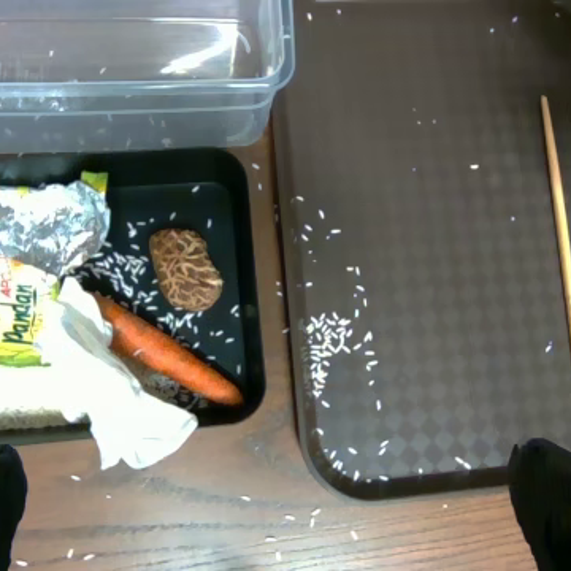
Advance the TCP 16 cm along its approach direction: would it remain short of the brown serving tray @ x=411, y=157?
yes
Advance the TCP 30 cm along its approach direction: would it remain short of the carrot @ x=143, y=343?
no
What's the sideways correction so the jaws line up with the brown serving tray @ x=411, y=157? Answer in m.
0.113 to the right
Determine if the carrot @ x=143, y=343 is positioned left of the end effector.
yes
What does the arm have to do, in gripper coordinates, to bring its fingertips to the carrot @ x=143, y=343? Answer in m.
0.082 to the left, then 0.111 down, then 0.216 forward
